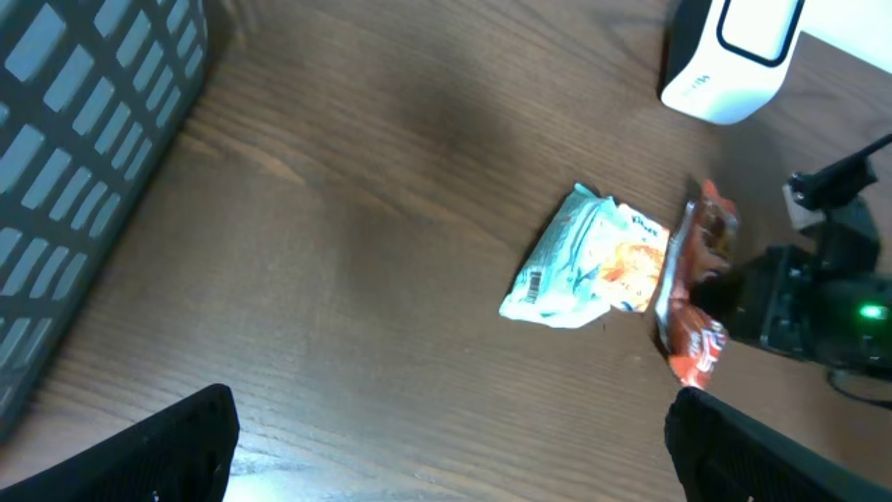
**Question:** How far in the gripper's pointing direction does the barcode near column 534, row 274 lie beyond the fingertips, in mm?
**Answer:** 227 mm.

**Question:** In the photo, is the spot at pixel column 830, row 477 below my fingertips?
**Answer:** Yes.

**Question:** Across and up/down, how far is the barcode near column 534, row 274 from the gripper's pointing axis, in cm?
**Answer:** 6.4 cm to the right, 9.2 cm down.

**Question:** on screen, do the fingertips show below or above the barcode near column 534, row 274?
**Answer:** Below.

